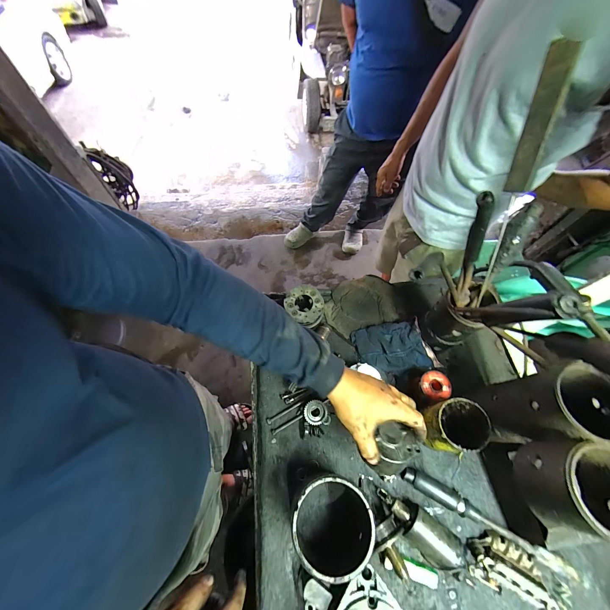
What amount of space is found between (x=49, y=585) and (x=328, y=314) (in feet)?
1.657

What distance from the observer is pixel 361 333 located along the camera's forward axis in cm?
57.4

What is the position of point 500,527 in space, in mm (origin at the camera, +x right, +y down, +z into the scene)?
(309, 352, 427)

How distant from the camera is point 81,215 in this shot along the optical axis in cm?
22.2

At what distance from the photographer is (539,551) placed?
401 millimetres

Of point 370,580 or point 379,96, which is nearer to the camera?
point 370,580

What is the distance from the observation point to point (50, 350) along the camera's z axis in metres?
0.188

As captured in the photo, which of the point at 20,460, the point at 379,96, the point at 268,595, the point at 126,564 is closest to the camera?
the point at 20,460

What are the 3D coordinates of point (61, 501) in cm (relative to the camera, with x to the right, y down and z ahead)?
(-17.0, 13.7, 18.9)

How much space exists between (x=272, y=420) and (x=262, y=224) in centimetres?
180.9

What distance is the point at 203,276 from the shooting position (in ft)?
1.048

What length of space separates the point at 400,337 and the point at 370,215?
3.801ft

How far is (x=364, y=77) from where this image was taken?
91.9 centimetres

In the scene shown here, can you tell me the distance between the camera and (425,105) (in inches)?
27.40

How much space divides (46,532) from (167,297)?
0.198 m

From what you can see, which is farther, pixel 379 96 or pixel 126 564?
pixel 379 96

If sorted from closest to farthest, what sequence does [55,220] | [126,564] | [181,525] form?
[55,220] < [126,564] < [181,525]

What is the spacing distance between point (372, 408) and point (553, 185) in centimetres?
59.4

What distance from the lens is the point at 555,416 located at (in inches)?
12.54

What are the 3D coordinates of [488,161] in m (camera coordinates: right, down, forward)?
(0.367, -0.288, 0.540)

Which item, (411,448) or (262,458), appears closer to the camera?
(411,448)

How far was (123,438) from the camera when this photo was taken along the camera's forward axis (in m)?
0.236

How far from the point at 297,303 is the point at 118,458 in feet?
1.092
